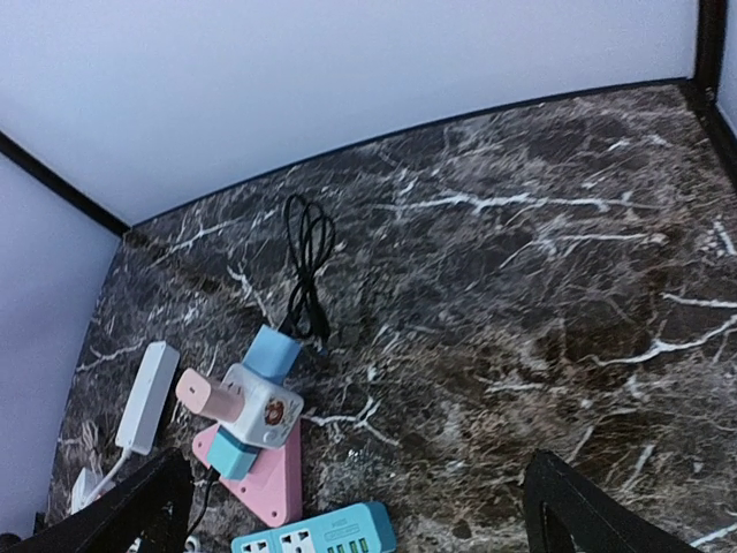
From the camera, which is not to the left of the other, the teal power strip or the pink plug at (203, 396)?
the teal power strip

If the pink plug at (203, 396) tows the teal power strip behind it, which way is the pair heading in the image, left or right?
left

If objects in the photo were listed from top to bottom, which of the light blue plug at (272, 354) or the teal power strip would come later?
the teal power strip

